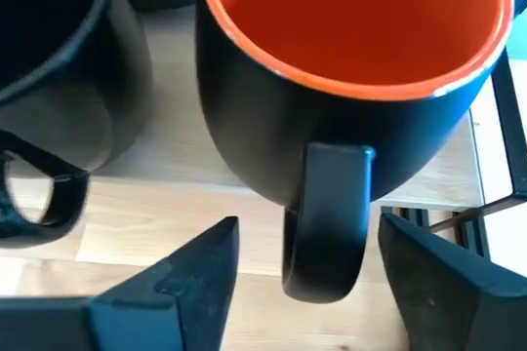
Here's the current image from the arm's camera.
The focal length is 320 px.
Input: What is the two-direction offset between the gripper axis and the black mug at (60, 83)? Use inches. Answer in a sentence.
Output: The offset is 3 inches to the left and 2 inches up.
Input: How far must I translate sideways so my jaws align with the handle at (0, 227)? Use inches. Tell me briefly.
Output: Roughly 4 inches to the left.
